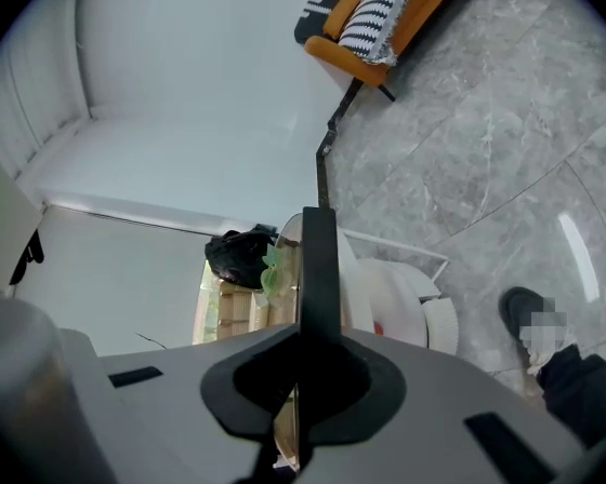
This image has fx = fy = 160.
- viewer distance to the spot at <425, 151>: 51.4 centimetres
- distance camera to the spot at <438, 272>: 41.6 centimetres
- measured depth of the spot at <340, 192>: 116.0 centimetres
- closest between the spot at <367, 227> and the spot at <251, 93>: the spot at <367, 227>
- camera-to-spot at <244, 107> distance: 118.1 centimetres
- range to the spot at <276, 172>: 121.1 centimetres
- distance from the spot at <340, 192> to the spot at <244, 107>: 117.1 centimetres
